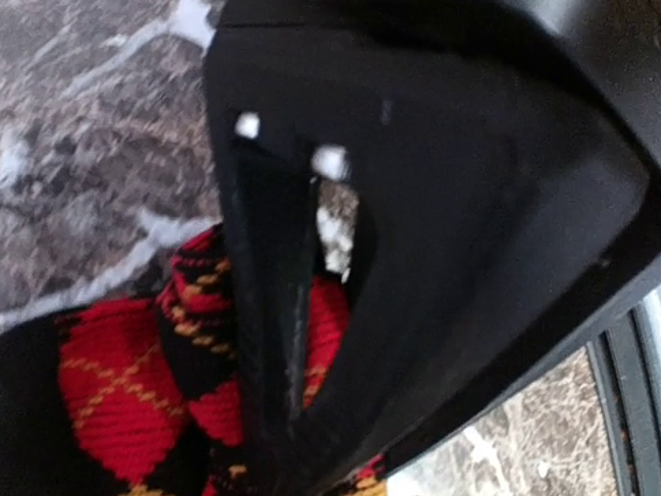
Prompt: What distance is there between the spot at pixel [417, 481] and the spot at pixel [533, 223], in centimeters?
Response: Approximately 10.6 centimeters.

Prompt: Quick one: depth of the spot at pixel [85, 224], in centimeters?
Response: Approximately 9.9 centimeters.

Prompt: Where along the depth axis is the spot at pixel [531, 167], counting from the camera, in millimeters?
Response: Approximately 33 millimeters.

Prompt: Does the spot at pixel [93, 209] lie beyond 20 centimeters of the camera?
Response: No.

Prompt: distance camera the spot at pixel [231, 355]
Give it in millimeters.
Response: Approximately 76 millimeters.

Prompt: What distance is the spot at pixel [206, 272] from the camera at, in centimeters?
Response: Approximately 7.8 centimeters.

